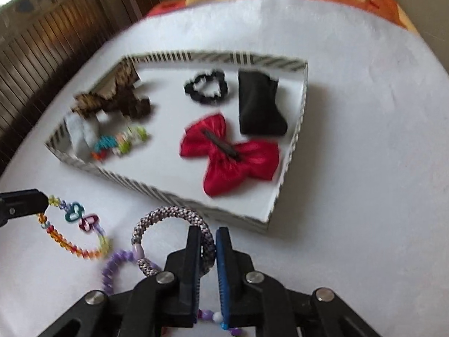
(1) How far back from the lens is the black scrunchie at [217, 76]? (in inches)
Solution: 11.4
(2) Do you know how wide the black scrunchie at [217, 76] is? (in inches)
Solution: 2.2
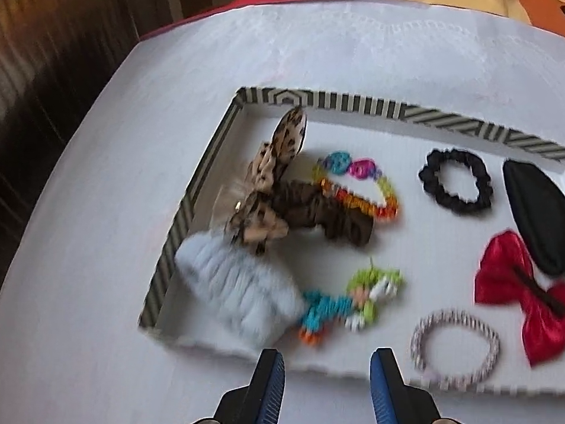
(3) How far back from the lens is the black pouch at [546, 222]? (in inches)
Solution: 9.6
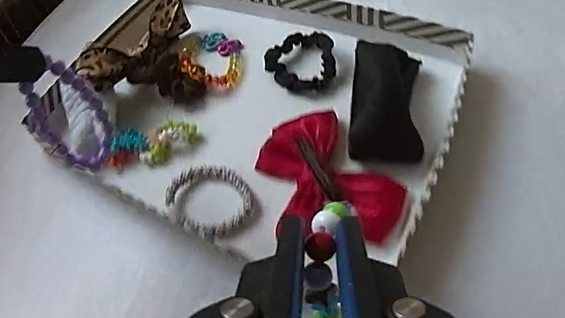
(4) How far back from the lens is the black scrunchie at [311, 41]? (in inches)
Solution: 14.1
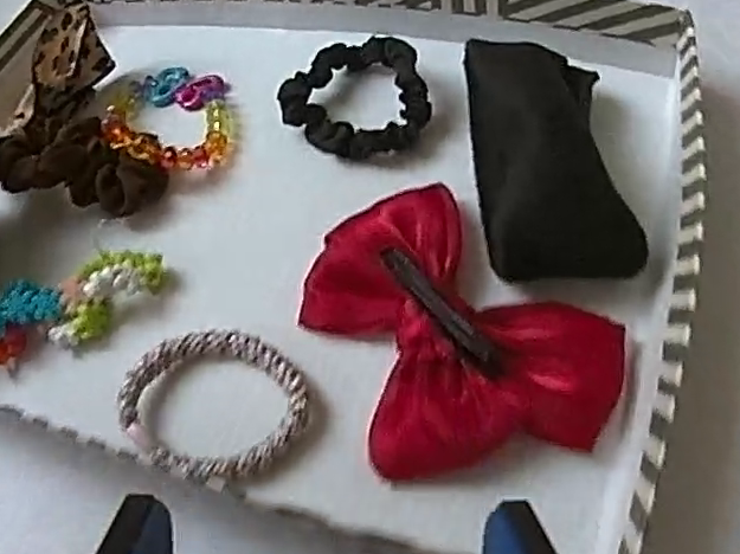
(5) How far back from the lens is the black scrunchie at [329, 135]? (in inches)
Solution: 10.9
